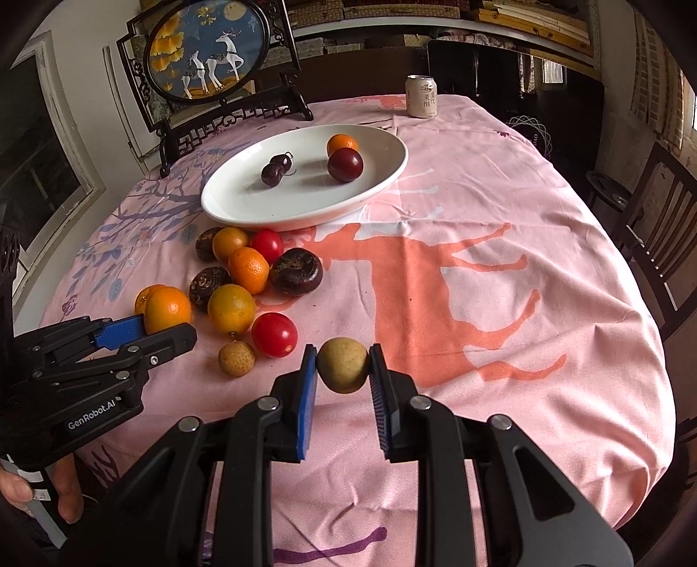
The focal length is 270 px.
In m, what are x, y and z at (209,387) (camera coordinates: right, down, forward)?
(-0.096, 0.072, 0.163)

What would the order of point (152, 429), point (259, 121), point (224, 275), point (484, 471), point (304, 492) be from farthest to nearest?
point (259, 121) > point (224, 275) > point (152, 429) > point (304, 492) > point (484, 471)

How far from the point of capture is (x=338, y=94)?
3.358 feet

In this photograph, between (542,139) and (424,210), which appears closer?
(424,210)

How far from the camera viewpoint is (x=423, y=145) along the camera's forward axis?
347mm

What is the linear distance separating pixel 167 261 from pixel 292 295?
188mm

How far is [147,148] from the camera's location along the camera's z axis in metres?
1.11

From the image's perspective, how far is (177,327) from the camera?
5.36 inches

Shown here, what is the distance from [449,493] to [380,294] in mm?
158

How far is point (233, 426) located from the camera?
0.06 m

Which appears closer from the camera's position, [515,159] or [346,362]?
[346,362]

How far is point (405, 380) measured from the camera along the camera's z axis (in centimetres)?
9.1

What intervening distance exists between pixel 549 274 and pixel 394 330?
13.7 centimetres

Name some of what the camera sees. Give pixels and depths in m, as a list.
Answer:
- orange (168, 309): 0.147 m
- longan (343, 366): 0.107 m

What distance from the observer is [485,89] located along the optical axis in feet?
6.26

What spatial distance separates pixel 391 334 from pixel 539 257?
0.14 meters

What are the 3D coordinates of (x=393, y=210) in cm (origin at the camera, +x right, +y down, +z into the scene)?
(4.8, -7.3, 25.4)

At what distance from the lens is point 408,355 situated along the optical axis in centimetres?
16.2
